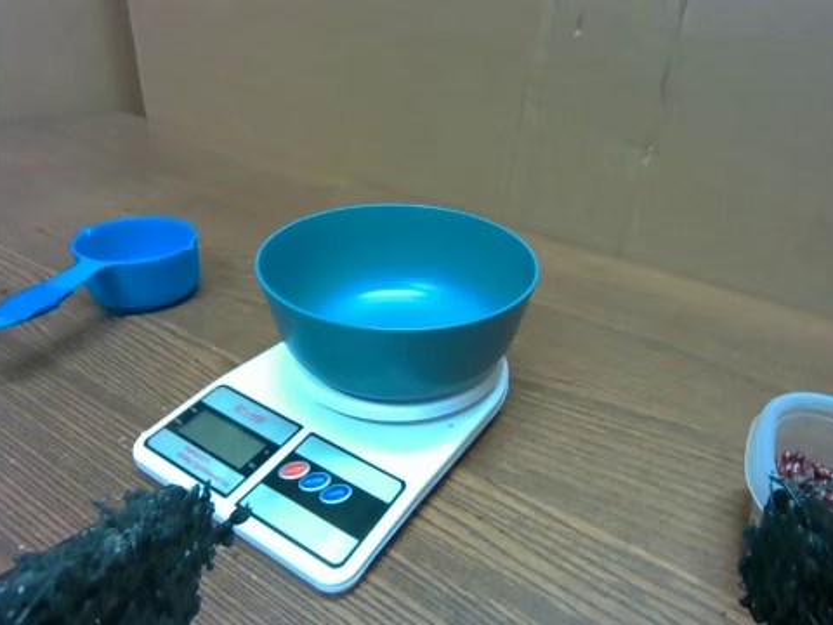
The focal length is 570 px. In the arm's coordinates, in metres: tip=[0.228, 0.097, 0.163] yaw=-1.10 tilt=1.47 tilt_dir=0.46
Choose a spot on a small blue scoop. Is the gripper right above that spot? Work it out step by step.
Small blue scoop: at (155, 263)
Spot straight below the gripper: below the image
Offset right in the image ~ -0.240 m
Offset up in the image ~ 0.316 m
Image right, in the arm's axes = (cos(yaw), sin(yaw)) = (cos(-1.10), sin(-1.10)) = (0.454, -0.891)
Image up, in the arm's axes = (-sin(yaw), cos(yaw)) = (0.891, 0.454)
Move = offset right * image right + offset up * image up = -0.240 * (0.454, -0.891) + 0.316 * (0.891, 0.454) = (0.173, 0.357) m
Goal = tip + move = (0.228, 0.097) + (0.173, 0.357) = (0.401, 0.454) m
Length of the move = sqrt(0.173**2 + 0.357**2) = 0.397 m
Lined up (within 0.02 m)? 0.397 >= 0.02, so no
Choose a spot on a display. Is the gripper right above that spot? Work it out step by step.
Display: at (209, 431)
Spot straight below the gripper: below the image
Offset right in the image ~ -0.141 m
Offset up in the image ~ 0.171 m
Image right, in the arm's axes = (cos(yaw), sin(yaw)) = (cos(-1.10), sin(-1.10)) = (0.454, -0.891)
Image up, in the arm's axes = (-sin(yaw), cos(yaw)) = (0.891, 0.454)
Move = offset right * image right + offset up * image up = -0.141 * (0.454, -0.891) + 0.171 * (0.891, 0.454) = (0.088, 0.203) m
Goal = tip + move = (0.228, 0.097) + (0.088, 0.203) = (0.316, 0.300) m
Length of the move = sqrt(0.088**2 + 0.203**2) = 0.221 m
Lined up (within 0.02 m)? 0.221 >= 0.02, so no
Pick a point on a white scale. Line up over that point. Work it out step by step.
White scale: at (332, 460)
Spot straight below the gripper: below the image
Offset right in the image ~ -0.068 m
Offset up in the image ~ 0.156 m
Image right, in the arm's axes = (cos(yaw), sin(yaw)) = (cos(-1.10), sin(-1.10)) = (0.454, -0.891)
Image up, in the arm's axes = (-sin(yaw), cos(yaw)) = (0.891, 0.454)
Move = offset right * image right + offset up * image up = -0.068 * (0.454, -0.891) + 0.156 * (0.891, 0.454) = (0.108, 0.131) m
Goal = tip + move = (0.228, 0.097) + (0.108, 0.131) = (0.336, 0.228) m
Length of the move = sqrt(0.108**2 + 0.131**2) = 0.170 m
Lined up before the move (within 0.02 m)? 0.170 >= 0.02, so no
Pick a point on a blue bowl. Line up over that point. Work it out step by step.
Blue bowl: at (398, 280)
Spot straight below the gripper: below the image
Offset right in the image ~ -0.055 m
Offset up in the image ~ 0.309 m
Image right, in the arm's axes = (cos(yaw), sin(yaw)) = (cos(-1.10), sin(-1.10)) = (0.454, -0.891)
Image up, in the arm's axes = (-sin(yaw), cos(yaw)) = (0.891, 0.454)
Move = offset right * image right + offset up * image up = -0.055 * (0.454, -0.891) + 0.309 * (0.891, 0.454) = (0.250, 0.189) m
Goal = tip + move = (0.228, 0.097) + (0.250, 0.189) = (0.478, 0.286) m
Length of the move = sqrt(0.250**2 + 0.189**2) = 0.313 m
Lined up before the move (within 0.02 m)? 0.313 >= 0.02, so no
